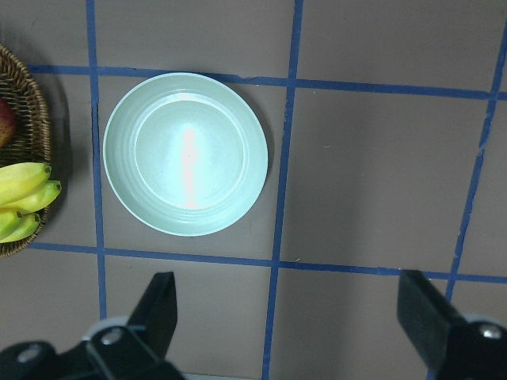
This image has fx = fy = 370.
What's the left-right, up-down, front-back correction to get the jaws on the pale green plate at (185, 150) in inches?
left 4.3in, up 0.9in, forward 12.1in
